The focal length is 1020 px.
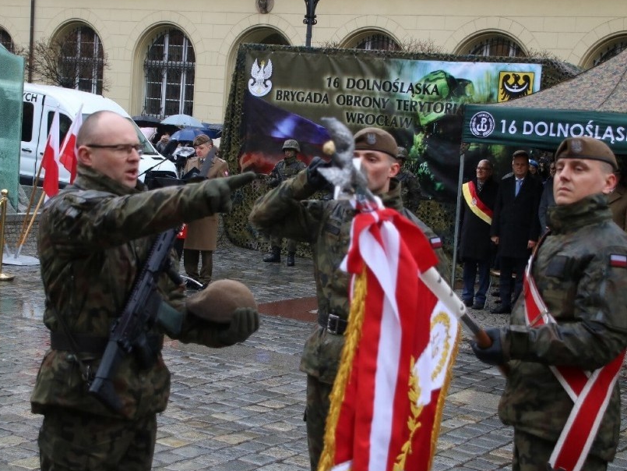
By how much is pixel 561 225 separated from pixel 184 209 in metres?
1.63

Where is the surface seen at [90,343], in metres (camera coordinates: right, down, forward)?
(-0.82, 0.40, 3.73)

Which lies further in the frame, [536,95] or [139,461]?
[536,95]

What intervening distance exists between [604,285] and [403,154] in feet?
31.0

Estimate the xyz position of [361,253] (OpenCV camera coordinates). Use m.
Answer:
(0.16, 0.06, 3.40)

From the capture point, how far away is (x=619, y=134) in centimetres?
944

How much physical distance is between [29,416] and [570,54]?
21.9 m

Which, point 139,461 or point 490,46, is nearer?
point 139,461

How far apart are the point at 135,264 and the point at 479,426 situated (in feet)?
13.3

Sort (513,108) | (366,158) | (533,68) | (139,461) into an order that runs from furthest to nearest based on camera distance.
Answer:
(533,68) → (513,108) → (366,158) → (139,461)

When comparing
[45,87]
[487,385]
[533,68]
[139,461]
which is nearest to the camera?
[139,461]

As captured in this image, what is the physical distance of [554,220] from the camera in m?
4.14

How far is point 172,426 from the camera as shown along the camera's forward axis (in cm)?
674

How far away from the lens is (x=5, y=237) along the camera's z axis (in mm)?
14028

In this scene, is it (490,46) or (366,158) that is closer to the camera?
(366,158)

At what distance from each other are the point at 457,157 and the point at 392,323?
442 inches

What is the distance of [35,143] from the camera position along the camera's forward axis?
19224 millimetres

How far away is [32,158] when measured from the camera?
1927cm

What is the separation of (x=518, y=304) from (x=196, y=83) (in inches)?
1101

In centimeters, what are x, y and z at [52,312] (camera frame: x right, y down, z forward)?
(-98, 29, 382)

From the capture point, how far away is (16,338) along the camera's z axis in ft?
29.9

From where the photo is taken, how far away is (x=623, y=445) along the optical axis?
689 cm

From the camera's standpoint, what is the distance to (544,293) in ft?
13.3
